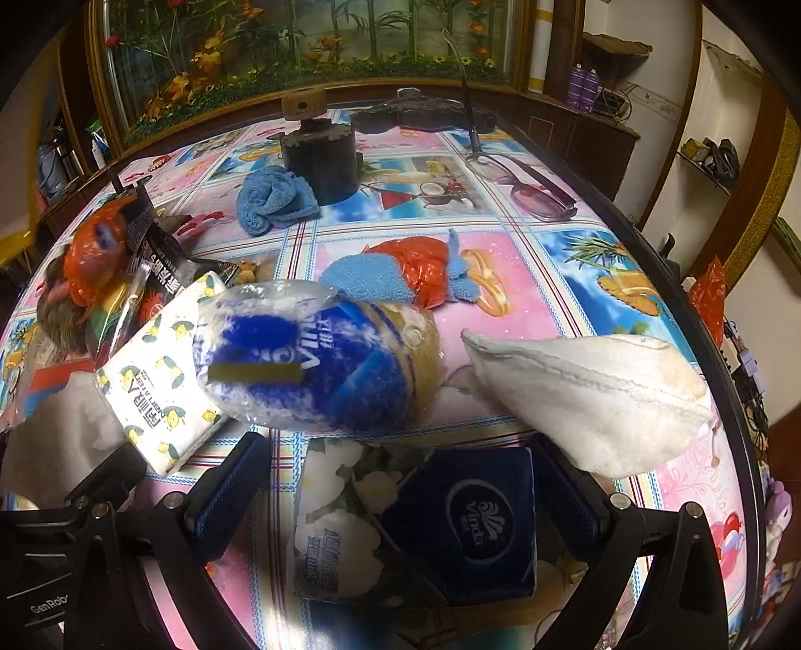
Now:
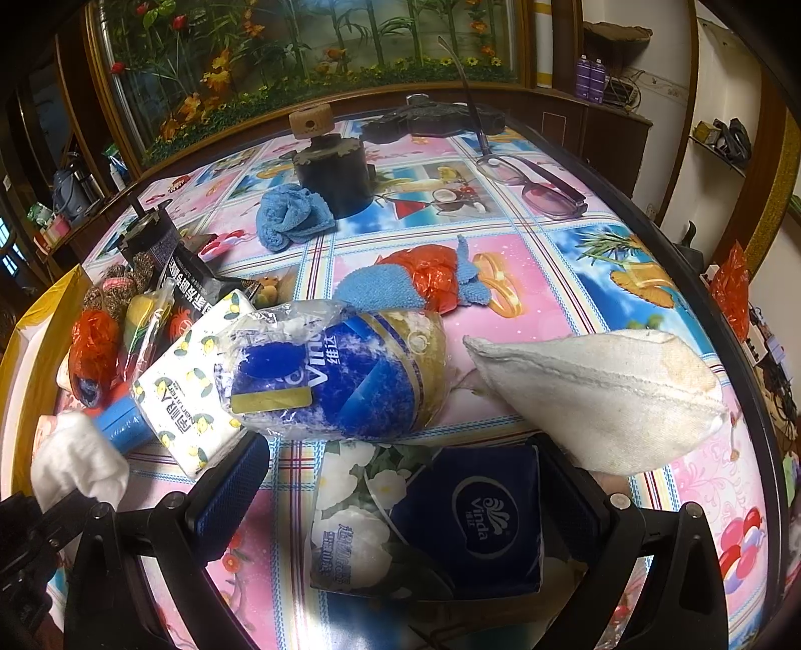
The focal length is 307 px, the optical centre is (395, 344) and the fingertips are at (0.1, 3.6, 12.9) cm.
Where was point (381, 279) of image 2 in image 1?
[370, 268]
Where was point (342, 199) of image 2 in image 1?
[327, 186]
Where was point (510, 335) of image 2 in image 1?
[499, 334]
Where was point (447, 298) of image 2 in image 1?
[437, 293]
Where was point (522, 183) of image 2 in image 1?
[511, 183]
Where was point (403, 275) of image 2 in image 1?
[393, 266]
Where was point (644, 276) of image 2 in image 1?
[630, 283]
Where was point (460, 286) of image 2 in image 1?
[449, 281]
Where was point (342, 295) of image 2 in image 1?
[328, 283]
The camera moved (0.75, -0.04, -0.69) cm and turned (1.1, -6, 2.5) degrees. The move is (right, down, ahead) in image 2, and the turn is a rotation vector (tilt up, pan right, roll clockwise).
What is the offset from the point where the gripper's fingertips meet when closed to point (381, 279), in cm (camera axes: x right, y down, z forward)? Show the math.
Same point in image 1: (370, 268)
Lens distortion: small
With the camera's turn undone = (370, 268) rotated by (-1.1, 6, -2.5) degrees = (399, 275)
Shift in x = 399 - 381 = 18 px
Pixels from centre = 399 - 395 = 4 px
Depth = (focal length * move right - pixels from centre * move ahead) / shift = (307 * 0.75 - 4 * (-0.69)) / 18 = (230.25 - (-2.76)) / 18 = 233.01 / 18 = 12.9 cm
Right of the camera = (x - centre x) * depth / focal length = (381 - 395) * 12.9 / 307 = -0.6 cm
Down from the camera = (y - centre y) * depth / focal length = (279 - 344) * 12.9 / 307 = -2.7 cm
From the fingertips = (right, down, depth) - fingertips = (-0.6, -2.7, 12.9) - (0.1, 3.6, 12.9) = (-0.7, -6.3, 0.0) cm
Would the fingertips close on that exact spot? no
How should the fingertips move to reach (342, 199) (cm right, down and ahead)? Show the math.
Same point in image 1: (327, 186)
Lens distortion: too large to triangulate
Depth by eye ~ 22.0 cm
Right of the camera ~ -4.2 cm
Down from the camera ~ -11.4 cm
From the fingertips = (right, down, depth) - fingertips = (-4.2, -11.4, 22.0) - (0.1, 3.6, 12.9) = (-4.3, -15.0, 9.1) cm
Would the fingertips close on that exact spot? no
